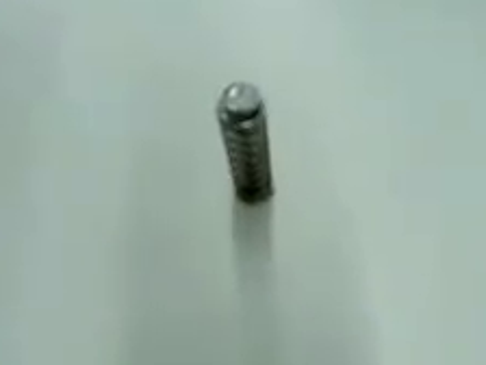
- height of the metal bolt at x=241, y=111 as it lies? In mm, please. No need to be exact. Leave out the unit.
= 58
